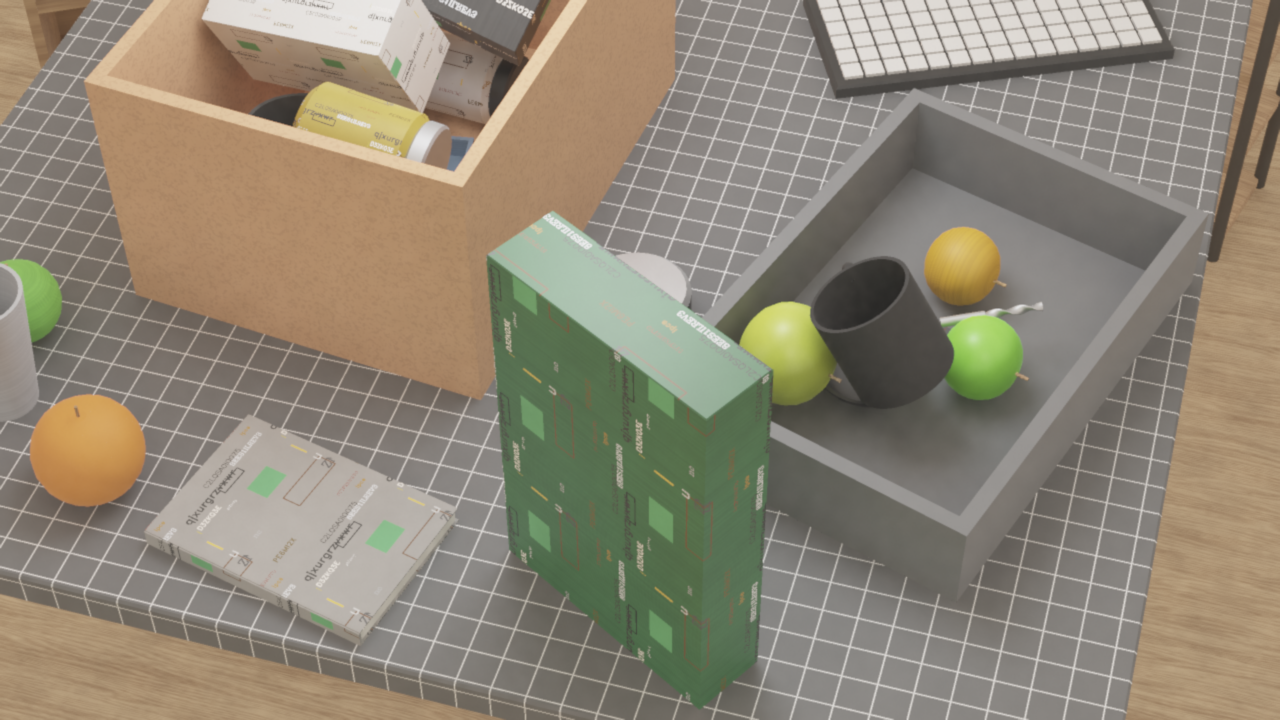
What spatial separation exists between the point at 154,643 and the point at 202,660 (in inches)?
2.47

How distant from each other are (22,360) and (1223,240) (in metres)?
1.792

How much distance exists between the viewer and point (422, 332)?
1.684 metres

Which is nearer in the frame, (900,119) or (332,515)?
(332,515)

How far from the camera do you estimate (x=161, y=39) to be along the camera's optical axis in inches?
66.73

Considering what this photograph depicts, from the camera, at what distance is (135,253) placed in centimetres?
175.4

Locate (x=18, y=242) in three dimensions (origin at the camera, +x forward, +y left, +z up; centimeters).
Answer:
(183.3, 50.2, 9.5)

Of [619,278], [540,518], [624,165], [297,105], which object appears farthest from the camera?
[624,165]

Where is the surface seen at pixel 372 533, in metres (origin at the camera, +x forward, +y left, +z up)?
(1.611, 0.190, -0.123)

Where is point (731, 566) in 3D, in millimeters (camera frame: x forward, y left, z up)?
(1438, -58, -131)

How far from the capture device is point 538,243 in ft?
4.610

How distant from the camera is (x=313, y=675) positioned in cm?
256.3

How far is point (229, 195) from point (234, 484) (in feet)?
0.692

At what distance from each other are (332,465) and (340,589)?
0.372 ft

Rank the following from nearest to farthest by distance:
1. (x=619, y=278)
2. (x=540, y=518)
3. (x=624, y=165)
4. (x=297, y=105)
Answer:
(x=619, y=278)
(x=540, y=518)
(x=297, y=105)
(x=624, y=165)

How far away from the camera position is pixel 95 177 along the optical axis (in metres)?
1.885

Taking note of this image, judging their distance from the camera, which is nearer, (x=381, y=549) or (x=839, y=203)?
(x=381, y=549)

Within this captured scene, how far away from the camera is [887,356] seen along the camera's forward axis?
1600mm

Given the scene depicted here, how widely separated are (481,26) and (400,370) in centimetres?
28.1

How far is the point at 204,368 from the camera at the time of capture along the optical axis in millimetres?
1739

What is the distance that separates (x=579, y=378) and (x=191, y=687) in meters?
1.298

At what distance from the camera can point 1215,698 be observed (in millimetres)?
2535

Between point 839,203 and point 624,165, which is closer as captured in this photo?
point 839,203
